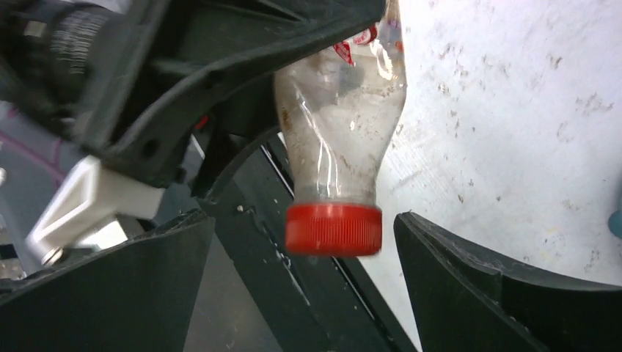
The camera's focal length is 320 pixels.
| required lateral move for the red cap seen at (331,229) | right |
